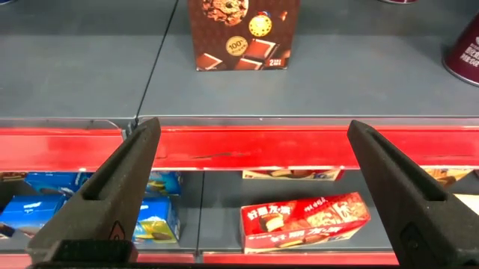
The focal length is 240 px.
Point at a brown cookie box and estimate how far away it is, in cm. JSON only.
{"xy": [243, 33], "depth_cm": 21.9}
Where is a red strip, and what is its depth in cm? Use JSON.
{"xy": [247, 146], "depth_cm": 21.3}
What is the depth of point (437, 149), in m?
0.219
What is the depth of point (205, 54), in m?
0.232
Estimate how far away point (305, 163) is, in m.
0.220
